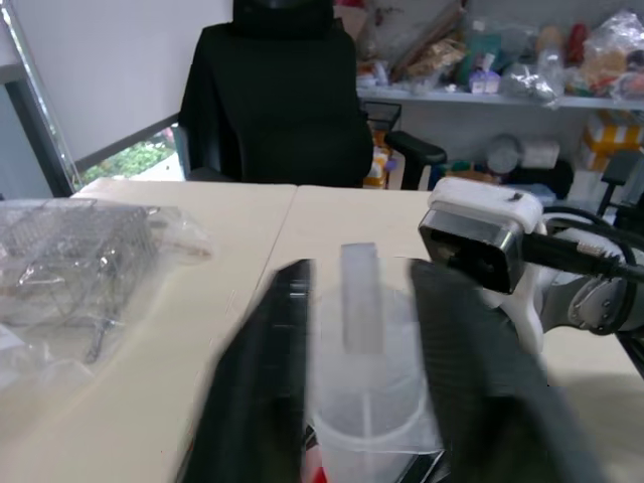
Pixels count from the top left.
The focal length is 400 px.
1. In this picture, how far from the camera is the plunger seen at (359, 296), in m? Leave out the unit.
0.10
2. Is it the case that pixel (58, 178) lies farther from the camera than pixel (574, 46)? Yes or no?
no
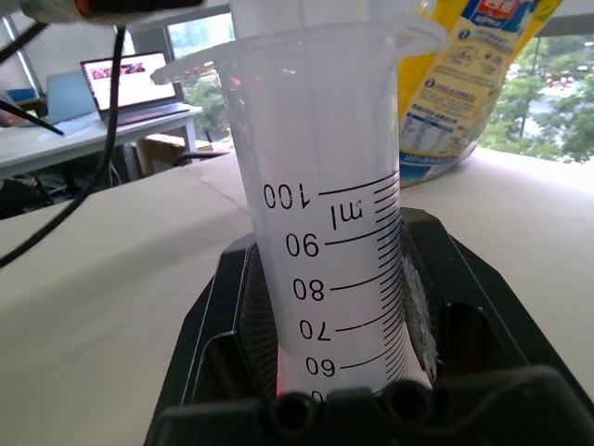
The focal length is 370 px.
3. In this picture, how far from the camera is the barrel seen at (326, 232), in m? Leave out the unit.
0.07
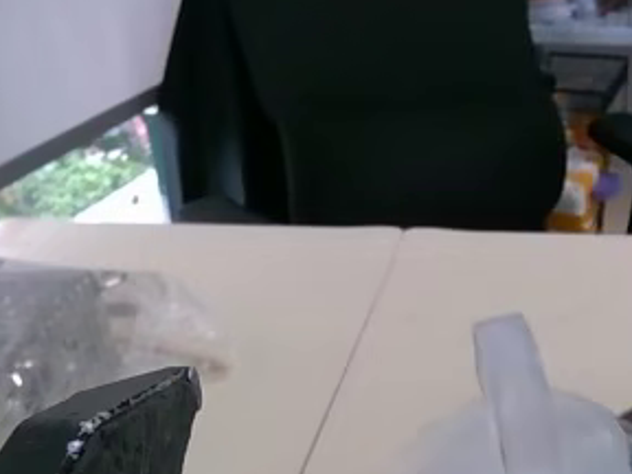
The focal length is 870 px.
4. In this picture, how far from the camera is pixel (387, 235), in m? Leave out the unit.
0.70
